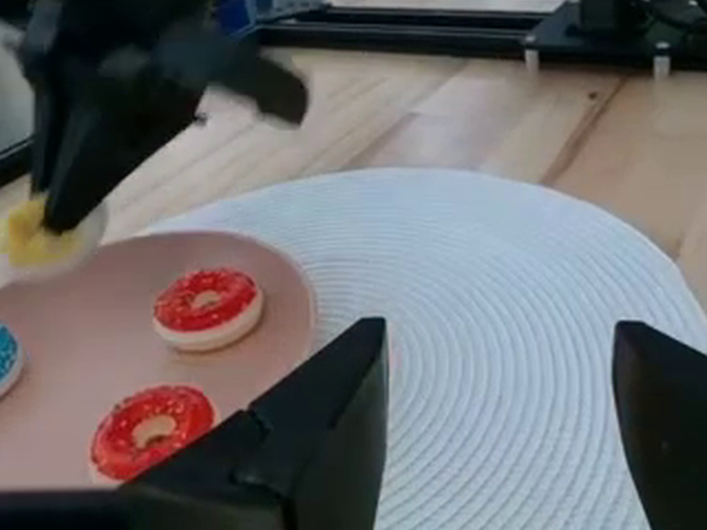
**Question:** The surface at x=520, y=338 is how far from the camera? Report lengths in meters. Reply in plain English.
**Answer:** The camera sees the surface at x=520, y=338 at a depth of 0.313 meters.

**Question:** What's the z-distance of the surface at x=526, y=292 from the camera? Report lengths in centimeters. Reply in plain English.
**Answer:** In this image, the depth of the surface at x=526, y=292 is roughly 33.8 centimeters.

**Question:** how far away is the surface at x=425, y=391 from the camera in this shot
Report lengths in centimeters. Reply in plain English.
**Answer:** Looking through the camera, the surface at x=425, y=391 is about 29.9 centimeters away.

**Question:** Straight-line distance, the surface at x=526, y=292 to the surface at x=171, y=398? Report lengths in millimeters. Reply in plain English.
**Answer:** The segment joining the surface at x=526, y=292 and the surface at x=171, y=398 has a length of 165 millimeters.

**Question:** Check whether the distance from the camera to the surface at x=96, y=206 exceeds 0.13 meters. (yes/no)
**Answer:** Yes

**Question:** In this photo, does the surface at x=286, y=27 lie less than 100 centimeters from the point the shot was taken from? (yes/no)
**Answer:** Yes

